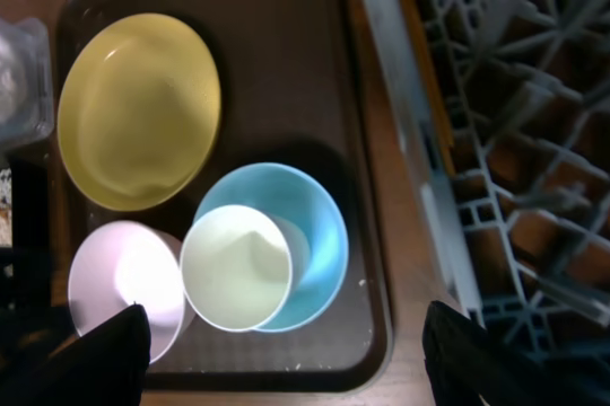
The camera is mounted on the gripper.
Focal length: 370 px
* **finger alignment to the yellow plate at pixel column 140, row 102:** left 137 millimetres and up 11 millimetres
* **the brown tray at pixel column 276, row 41 depth along approach from fingertips:** 273 millimetres
* **jaw tip to the blue bowl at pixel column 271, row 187 distance:** 203 millimetres
* **the brown tray lateral offset from the fingertips:** left 4 millimetres
* **remaining stroke from fingertips to the yellow plate:** 293 millimetres
* **hand-cam up/down offset from the gripper axis to the brown tray:** up 66 millimetres
